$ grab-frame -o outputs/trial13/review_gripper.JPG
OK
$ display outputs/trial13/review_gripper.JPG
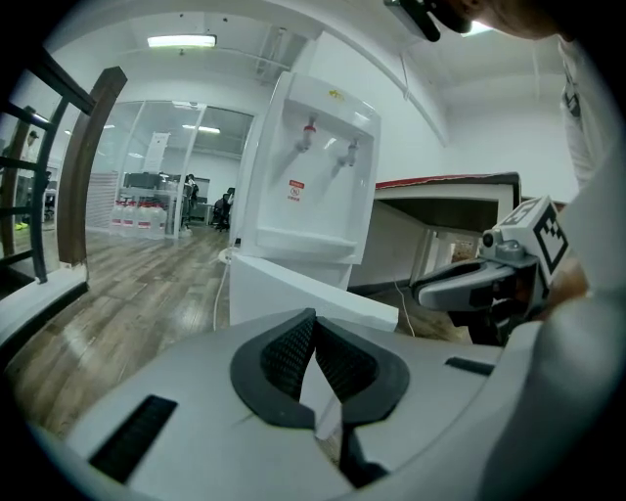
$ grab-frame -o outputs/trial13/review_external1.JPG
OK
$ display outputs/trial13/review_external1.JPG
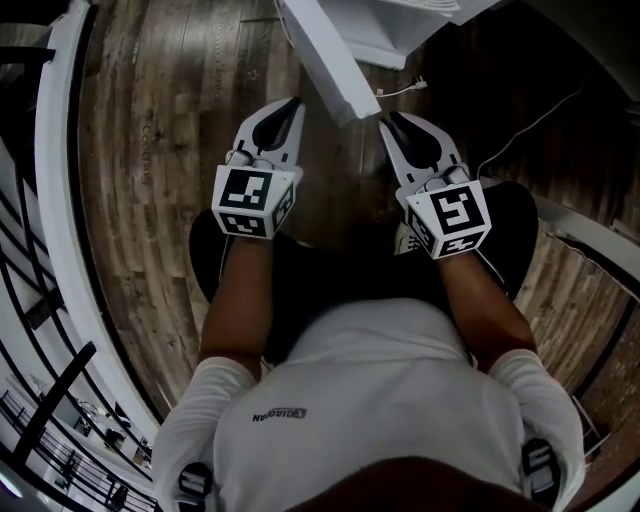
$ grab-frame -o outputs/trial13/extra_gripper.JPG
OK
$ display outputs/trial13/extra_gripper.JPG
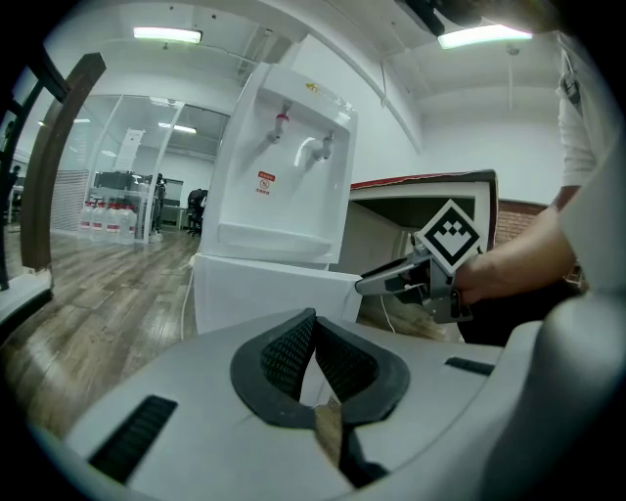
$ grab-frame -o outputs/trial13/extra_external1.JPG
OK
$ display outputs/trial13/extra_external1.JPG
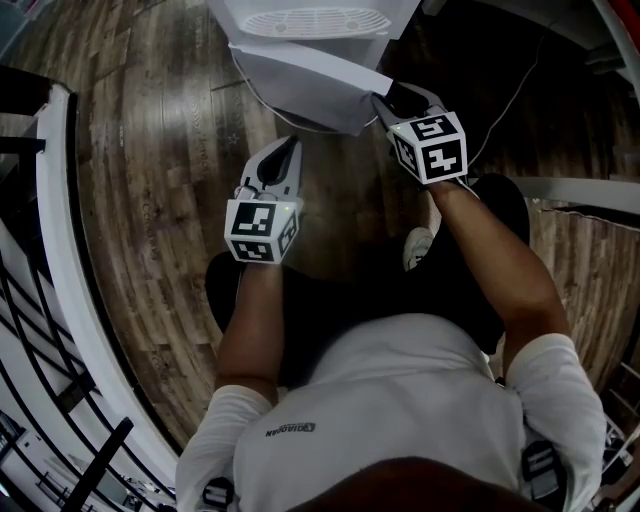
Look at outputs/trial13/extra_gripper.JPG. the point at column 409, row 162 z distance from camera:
168cm
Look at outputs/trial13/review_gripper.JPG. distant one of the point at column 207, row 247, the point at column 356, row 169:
The point at column 207, row 247
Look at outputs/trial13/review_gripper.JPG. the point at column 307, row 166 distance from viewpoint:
31cm
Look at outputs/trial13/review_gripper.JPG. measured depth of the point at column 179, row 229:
196cm
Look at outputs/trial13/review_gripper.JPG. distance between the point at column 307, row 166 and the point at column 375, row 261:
101cm
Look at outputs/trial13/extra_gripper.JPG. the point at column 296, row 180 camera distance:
31cm
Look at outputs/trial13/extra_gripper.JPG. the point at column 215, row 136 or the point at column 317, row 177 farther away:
The point at column 215, row 136
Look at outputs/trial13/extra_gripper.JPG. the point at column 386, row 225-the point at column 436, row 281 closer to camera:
The point at column 436, row 281
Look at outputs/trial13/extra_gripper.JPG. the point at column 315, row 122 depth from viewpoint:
29cm
